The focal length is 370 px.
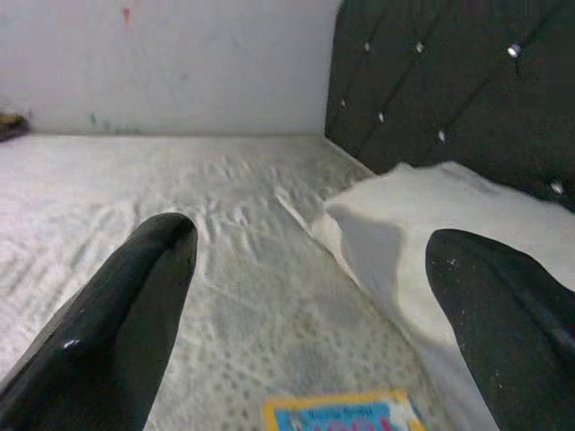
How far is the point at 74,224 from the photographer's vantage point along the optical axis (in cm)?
70.6

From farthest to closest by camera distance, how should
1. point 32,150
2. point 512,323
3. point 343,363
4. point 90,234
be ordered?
point 32,150 > point 90,234 > point 343,363 > point 512,323

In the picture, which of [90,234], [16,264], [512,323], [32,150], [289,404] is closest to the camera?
[512,323]

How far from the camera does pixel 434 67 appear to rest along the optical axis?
32.26 inches

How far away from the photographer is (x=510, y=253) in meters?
0.080

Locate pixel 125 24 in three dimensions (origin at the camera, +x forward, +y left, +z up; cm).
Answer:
(118.2, 53.0, 61.6)

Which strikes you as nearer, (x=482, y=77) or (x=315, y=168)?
(x=482, y=77)

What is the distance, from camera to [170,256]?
0.081 metres

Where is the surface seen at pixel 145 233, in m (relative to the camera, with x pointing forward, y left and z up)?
(0.085, 0.033, -0.004)

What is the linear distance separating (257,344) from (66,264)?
35.2 cm

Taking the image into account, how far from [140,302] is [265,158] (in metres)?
1.120

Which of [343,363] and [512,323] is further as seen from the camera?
[343,363]

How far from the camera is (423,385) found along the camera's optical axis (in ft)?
1.407

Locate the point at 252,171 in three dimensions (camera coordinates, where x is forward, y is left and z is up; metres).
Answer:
(1.049, 0.107, 0.123)

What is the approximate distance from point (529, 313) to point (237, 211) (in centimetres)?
76.6

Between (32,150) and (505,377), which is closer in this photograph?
(505,377)

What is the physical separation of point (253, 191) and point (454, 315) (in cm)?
84.5

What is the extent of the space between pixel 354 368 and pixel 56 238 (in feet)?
1.839

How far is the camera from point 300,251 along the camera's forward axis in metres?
0.681

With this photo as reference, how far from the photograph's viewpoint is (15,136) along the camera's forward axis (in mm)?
1186

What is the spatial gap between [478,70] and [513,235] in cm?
43.4

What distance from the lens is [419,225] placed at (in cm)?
48.3

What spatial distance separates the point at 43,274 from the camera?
559 millimetres
